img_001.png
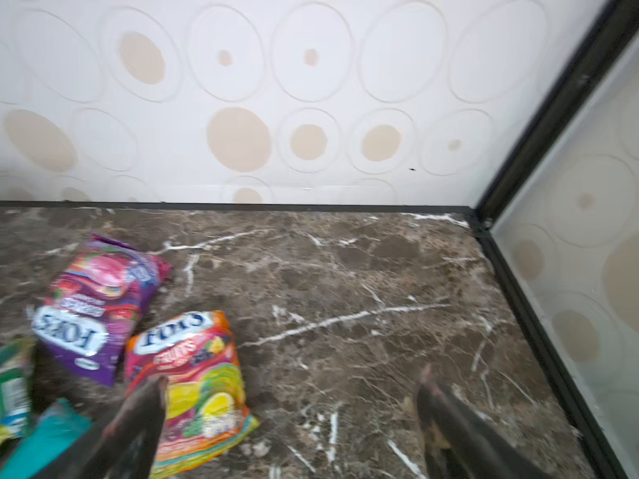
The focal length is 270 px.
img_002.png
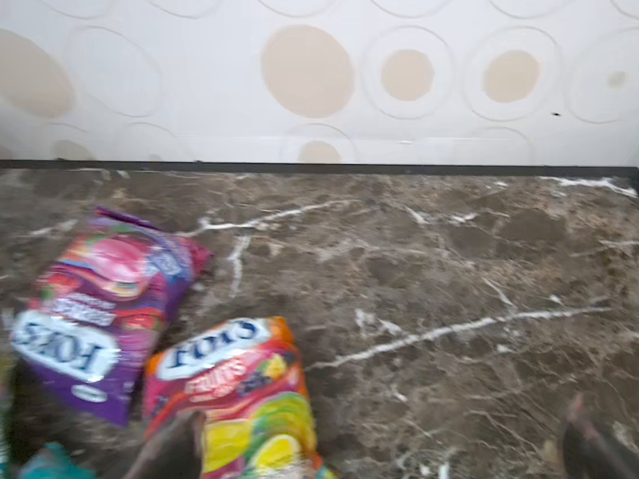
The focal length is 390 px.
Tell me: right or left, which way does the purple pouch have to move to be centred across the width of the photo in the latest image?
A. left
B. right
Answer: B. right
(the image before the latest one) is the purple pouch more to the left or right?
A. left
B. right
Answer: A. left
